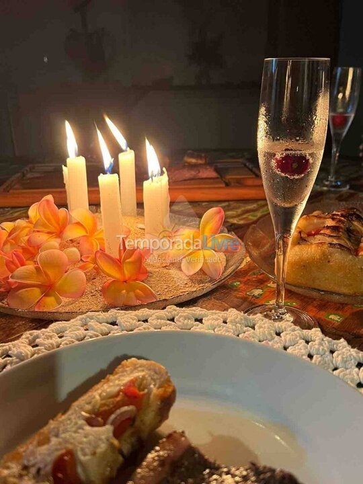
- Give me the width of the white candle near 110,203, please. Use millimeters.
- 18 mm.
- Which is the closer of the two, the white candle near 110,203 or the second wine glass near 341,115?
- The white candle.
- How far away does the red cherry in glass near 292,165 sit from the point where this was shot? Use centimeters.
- 58.0 cm.
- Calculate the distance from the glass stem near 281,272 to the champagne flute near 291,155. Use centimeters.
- 10.2 cm.
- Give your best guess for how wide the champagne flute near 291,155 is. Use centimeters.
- 4.8 cm.
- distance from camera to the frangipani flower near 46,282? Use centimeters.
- 63.5 cm.
